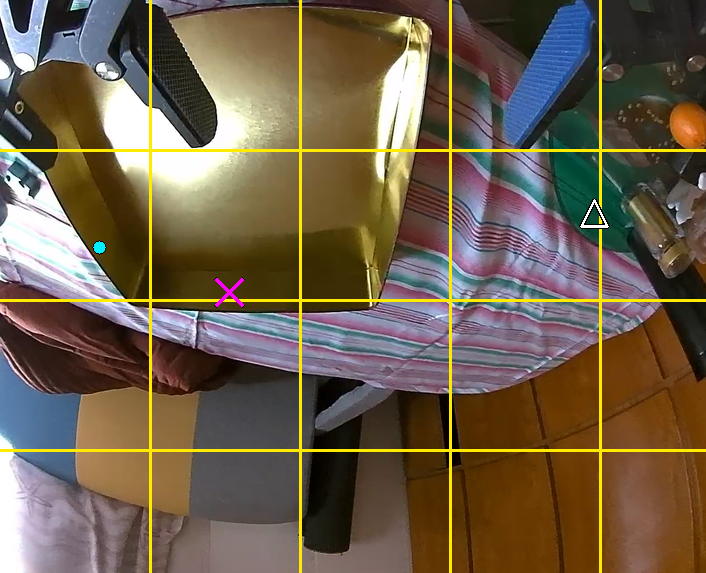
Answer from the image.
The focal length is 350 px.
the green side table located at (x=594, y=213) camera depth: 0.310 meters
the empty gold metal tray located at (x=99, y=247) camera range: 0.264 meters
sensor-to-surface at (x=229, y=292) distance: 0.349 meters
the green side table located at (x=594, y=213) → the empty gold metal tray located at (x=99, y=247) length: 0.516 meters
